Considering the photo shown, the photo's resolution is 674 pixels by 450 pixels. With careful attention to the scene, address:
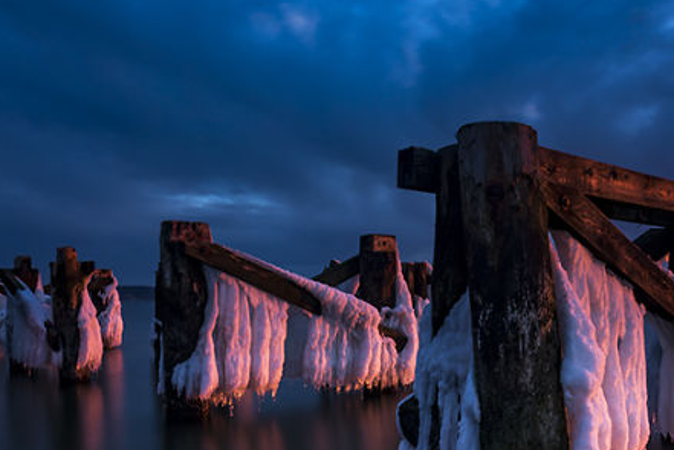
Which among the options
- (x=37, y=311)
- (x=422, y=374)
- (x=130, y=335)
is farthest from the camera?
(x=130, y=335)

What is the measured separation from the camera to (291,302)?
25.7ft

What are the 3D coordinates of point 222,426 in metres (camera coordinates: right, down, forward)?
(-1.64, 2.93, 7.92)

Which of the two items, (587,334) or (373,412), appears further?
(373,412)

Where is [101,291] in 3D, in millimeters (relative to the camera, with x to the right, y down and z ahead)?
(-7281, 2208, 18090)

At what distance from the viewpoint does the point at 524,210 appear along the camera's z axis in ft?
9.76

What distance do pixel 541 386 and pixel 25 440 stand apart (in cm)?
709

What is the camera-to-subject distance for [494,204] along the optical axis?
300 centimetres

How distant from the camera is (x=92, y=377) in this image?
42.9 feet

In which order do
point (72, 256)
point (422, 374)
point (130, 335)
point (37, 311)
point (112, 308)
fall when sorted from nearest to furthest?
point (422, 374)
point (72, 256)
point (37, 311)
point (112, 308)
point (130, 335)

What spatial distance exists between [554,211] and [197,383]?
5.72 m

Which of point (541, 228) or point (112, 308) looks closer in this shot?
point (541, 228)

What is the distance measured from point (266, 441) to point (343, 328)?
1.97 metres

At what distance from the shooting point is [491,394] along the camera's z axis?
9.38 ft

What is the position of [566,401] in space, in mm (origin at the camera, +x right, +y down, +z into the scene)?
(1236, 952, 2833)

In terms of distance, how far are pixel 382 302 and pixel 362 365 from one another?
1318 mm

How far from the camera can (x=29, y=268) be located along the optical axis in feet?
51.2

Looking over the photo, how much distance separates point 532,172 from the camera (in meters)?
3.03

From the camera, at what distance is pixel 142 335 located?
28.7m

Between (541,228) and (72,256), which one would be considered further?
(72,256)

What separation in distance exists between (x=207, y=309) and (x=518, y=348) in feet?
17.8

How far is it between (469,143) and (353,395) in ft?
28.3

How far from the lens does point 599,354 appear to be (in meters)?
2.87
